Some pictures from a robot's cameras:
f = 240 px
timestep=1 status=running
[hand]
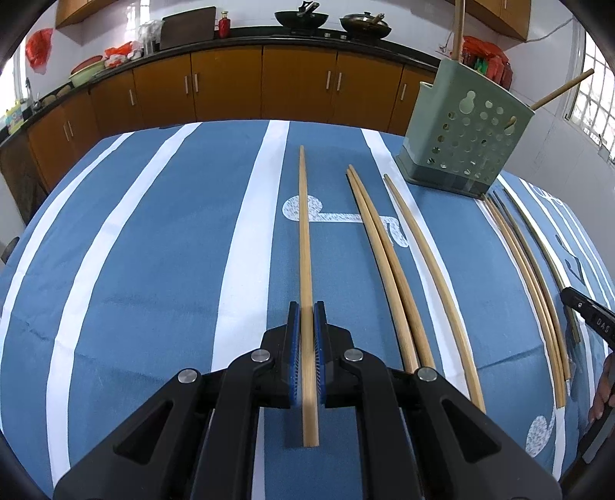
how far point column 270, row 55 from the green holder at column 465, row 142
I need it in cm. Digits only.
116.0
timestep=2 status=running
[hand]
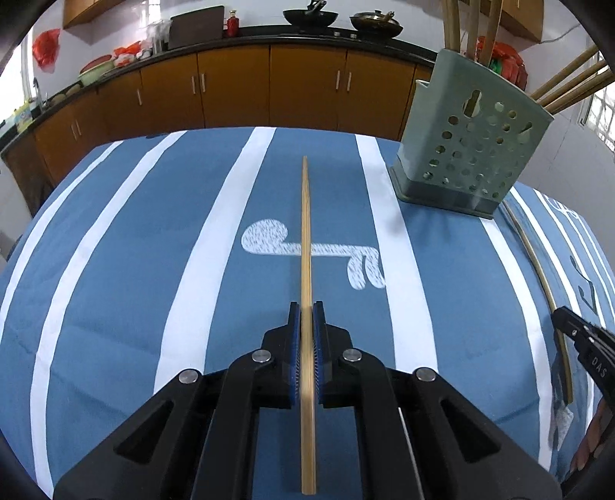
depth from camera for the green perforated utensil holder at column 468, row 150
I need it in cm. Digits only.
15.3
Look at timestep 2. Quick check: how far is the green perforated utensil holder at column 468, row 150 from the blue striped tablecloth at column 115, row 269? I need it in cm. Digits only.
29.8
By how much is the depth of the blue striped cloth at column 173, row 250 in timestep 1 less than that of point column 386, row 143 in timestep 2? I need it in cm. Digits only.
13.2
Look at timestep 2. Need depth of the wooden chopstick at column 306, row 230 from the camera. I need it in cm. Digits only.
16.5
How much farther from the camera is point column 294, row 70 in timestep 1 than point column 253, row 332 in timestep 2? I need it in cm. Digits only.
84.0
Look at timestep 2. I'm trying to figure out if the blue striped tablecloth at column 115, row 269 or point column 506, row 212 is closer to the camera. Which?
blue striped tablecloth at column 115, row 269
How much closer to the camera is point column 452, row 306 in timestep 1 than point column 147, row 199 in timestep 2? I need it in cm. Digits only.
4.6
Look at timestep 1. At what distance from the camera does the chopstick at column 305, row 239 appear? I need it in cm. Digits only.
16.0
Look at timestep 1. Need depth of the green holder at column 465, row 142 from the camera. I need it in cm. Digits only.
18.8
